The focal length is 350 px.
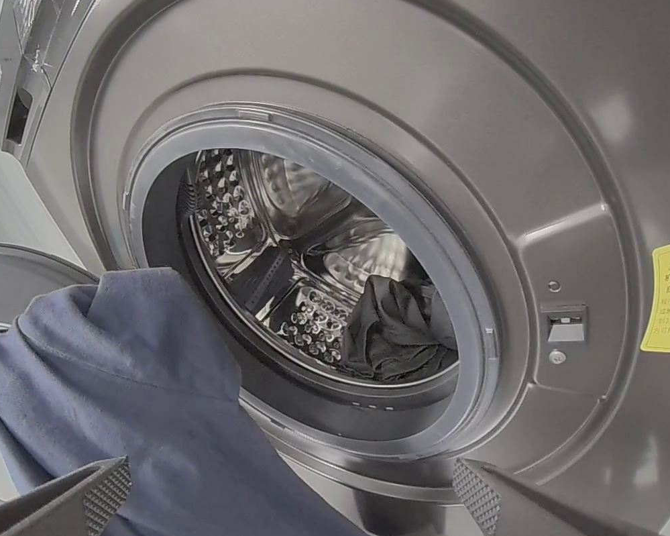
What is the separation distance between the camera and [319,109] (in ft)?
0.494

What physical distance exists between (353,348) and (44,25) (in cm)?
45.6

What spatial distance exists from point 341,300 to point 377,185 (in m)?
0.452

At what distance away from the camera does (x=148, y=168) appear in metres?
0.216

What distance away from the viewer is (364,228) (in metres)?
0.527

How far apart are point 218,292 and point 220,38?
298mm

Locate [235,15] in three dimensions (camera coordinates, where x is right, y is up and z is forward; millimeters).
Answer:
(-42, 117, 135)

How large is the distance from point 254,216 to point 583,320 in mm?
536

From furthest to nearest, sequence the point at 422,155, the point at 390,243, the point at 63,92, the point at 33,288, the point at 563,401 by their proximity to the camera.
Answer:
1. the point at 390,243
2. the point at 33,288
3. the point at 63,92
4. the point at 563,401
5. the point at 422,155

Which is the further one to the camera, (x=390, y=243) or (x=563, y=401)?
(x=390, y=243)

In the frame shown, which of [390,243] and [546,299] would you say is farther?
[390,243]

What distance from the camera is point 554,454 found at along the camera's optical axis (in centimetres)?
19.2

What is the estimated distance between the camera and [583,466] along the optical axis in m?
0.184

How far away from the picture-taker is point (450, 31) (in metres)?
0.107

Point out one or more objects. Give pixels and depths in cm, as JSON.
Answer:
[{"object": "dark garment", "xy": [396, 326], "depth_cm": 38.4}]

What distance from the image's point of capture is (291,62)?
142mm

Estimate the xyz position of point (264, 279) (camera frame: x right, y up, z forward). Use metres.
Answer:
(-0.112, -0.018, 0.549)

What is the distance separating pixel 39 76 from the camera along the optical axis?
0.659 feet
